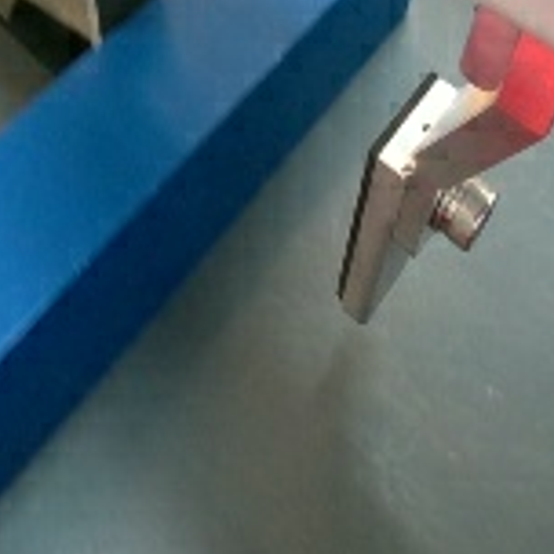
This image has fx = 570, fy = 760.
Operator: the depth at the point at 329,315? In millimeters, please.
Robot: 160 mm
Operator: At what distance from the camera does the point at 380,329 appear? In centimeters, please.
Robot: 15.9 cm
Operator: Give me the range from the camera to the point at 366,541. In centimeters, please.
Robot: 13.5 cm
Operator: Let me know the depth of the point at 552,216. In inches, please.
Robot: 7.2 in
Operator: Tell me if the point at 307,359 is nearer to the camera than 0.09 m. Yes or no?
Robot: No
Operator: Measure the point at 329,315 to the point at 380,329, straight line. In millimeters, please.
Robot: 14 mm
